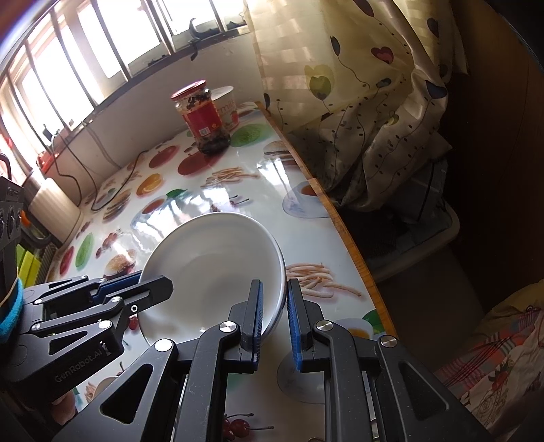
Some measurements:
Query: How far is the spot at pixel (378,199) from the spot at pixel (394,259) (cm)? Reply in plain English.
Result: Roughly 18.3 centimeters in a straight line.
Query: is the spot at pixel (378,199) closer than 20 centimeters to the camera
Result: No
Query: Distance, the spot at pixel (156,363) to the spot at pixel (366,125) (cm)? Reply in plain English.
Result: Straight line: 45.5 centimeters.
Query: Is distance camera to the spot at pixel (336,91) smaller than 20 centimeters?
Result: No
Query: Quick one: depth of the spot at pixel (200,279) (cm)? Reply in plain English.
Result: Roughly 15.7 centimeters.
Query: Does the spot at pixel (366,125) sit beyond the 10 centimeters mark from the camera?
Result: Yes
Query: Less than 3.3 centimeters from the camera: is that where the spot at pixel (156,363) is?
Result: No
